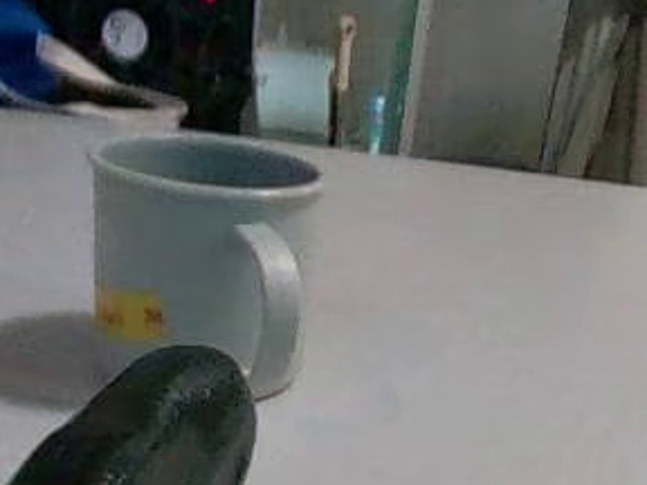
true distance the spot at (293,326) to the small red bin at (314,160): No small red bin visible.
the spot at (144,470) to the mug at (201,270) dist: 226 mm.
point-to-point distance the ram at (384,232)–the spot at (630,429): Ram not found.
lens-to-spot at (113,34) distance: 1021 mm.
